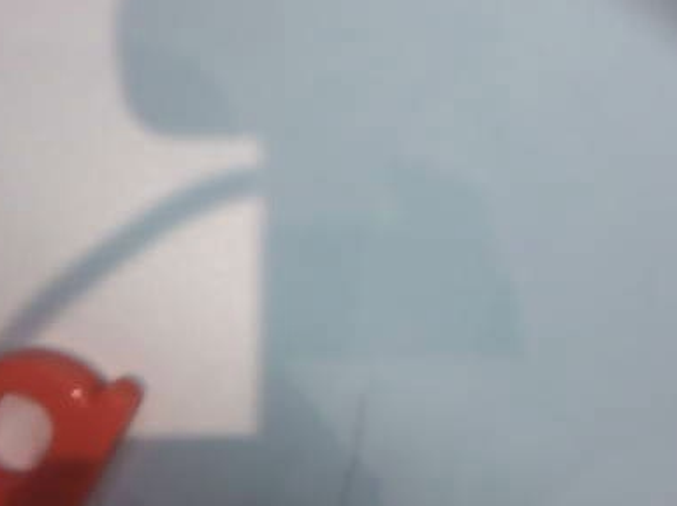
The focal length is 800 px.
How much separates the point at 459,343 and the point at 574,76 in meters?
0.037

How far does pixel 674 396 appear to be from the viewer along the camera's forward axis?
103mm

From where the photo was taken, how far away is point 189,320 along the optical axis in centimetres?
10.5

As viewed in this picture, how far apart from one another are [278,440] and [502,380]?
0.031 m

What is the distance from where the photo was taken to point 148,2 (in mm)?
100

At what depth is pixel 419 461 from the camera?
10.6cm

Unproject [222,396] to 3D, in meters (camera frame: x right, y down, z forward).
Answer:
(-0.015, 0.019, 0.106)

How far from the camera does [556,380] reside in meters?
0.104

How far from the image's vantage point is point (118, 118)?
0.102 m

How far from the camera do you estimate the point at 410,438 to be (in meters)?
0.106

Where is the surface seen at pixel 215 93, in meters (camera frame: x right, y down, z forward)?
(-0.015, -0.020, 0.101)

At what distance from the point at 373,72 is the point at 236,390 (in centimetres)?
4.5

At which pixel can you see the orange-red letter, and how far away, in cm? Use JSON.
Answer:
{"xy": [27, 441], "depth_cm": 10.7}

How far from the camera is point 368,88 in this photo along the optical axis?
10.0 centimetres

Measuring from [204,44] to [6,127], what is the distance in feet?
0.089
